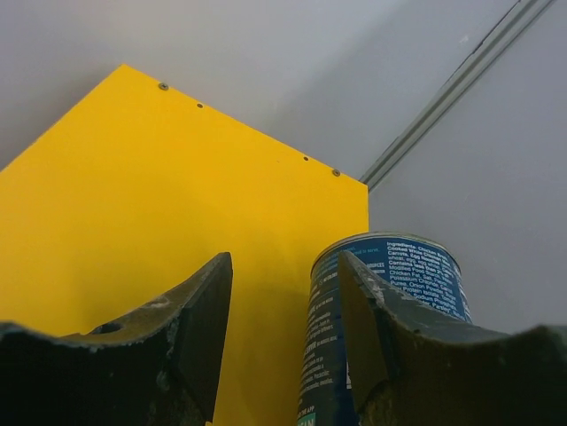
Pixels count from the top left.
- In the actual world, the surface at (148, 43) is how far from the counter at pixel (176, 194)? Answer in mm. Format: JSON
- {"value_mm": 153}
- Assess if the counter at pixel (176, 194) is at a larger distance from the camera than the surface at (186, 108). Format: JSON
- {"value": false}
- Determine the distance from the surface at (158, 193) to the surface at (529, 74). Answer in mm. Format: JSON
- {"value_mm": 581}
- Tell me the depth offset from the surface at (158, 193) to the surface at (529, 74). Answer in mm. Format: JSON
- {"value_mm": 304}
- Distance between the surface at (443, 184) and the surface at (337, 344) please
Answer in mm. Format: JSON
- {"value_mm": 608}
